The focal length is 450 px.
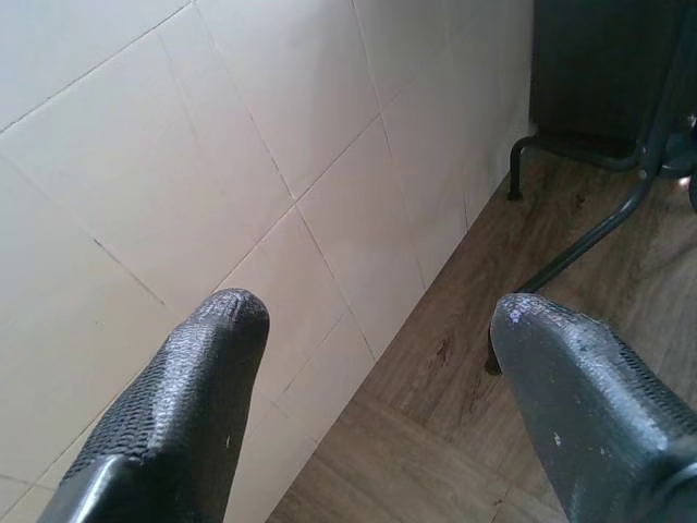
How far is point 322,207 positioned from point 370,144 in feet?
0.384

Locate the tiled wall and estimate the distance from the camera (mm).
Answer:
[196,165], 427 mm

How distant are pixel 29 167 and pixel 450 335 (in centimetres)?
71.5

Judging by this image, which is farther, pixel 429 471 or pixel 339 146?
pixel 429 471

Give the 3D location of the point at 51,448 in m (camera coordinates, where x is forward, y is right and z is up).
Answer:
(0.412, -0.280, -0.176)

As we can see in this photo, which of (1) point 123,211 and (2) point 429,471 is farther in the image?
(2) point 429,471

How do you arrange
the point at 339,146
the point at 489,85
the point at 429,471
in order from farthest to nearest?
1. the point at 489,85
2. the point at 429,471
3. the point at 339,146

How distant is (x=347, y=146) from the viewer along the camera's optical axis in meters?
0.583

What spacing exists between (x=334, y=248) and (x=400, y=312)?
294 mm

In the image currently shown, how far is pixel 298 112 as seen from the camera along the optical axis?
50.1 cm

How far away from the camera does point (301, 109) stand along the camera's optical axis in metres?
0.502

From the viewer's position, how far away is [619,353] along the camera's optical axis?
0.220 ft

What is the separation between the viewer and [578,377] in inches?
2.69

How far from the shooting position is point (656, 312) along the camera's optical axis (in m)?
0.778

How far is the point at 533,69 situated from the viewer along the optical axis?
0.993 m

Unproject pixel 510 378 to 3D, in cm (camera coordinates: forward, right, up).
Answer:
(9.6, 3.5, -2.6)

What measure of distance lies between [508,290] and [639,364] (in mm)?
852

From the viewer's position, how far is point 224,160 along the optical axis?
1.473 feet

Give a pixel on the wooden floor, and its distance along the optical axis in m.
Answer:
(457, 435), 0.744 m
